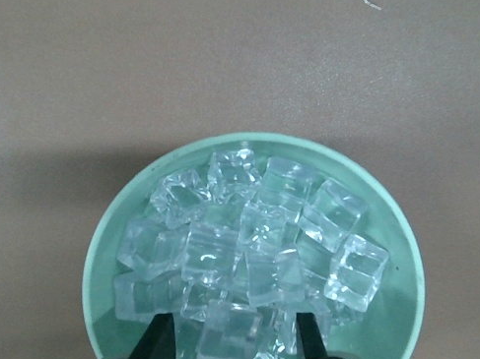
> Give your best guess for how wide the ice @ (359, 263) is. (Unit: centimetres) Just the number.
2.3
> Depth to the ice @ (359, 263), please. (Unit: centimetres) Just the number.
16.6
